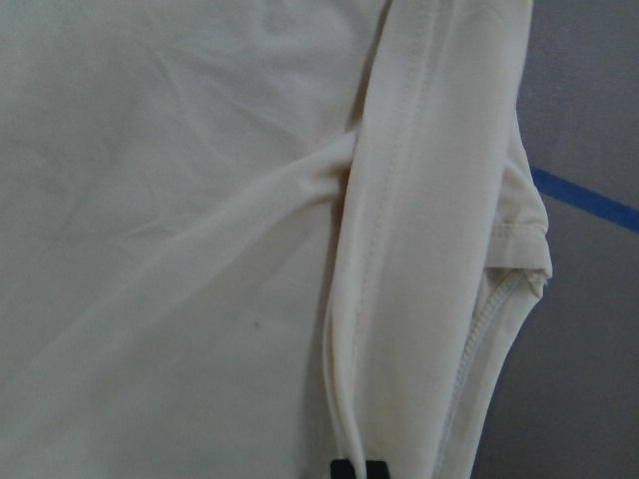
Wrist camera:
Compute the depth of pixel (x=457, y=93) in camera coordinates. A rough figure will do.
18 cm

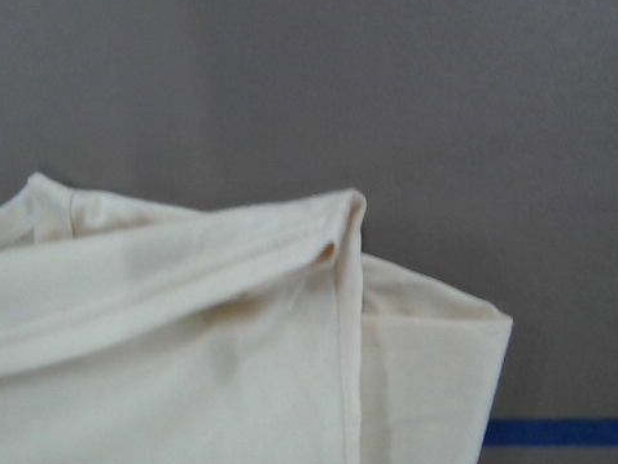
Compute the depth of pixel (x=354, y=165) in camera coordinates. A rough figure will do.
22 cm

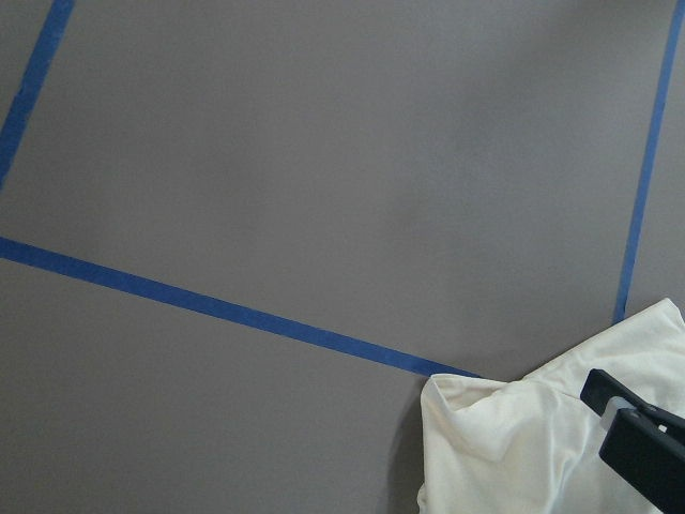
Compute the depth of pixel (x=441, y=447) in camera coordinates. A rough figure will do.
30 cm

